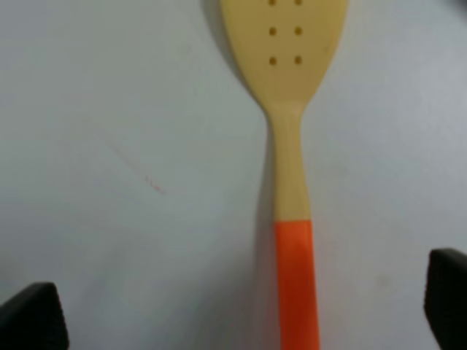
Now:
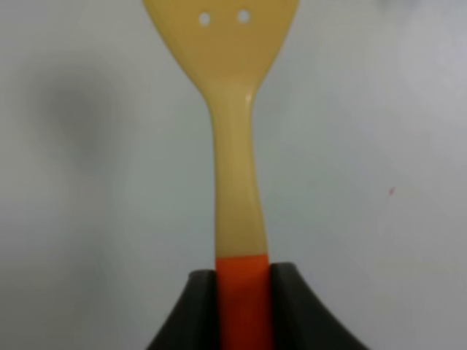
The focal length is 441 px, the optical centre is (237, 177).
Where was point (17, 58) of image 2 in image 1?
out of view
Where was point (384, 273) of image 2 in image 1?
out of view
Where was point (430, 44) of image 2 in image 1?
out of view
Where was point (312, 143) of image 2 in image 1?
[386, 212]
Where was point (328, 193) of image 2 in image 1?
[403, 283]
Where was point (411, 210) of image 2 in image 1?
out of view
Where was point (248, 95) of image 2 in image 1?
moved
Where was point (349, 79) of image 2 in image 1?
[441, 129]
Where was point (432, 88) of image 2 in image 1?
out of view
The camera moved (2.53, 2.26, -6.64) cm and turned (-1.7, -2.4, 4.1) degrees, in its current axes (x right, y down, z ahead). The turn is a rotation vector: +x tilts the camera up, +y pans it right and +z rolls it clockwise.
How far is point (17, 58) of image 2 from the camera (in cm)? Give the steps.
In image 1: out of view, so can't triangulate
Depth ≈ 23.0 cm
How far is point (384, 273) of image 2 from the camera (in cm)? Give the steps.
In image 1: out of view, so can't triangulate
Depth ≈ 23.9 cm
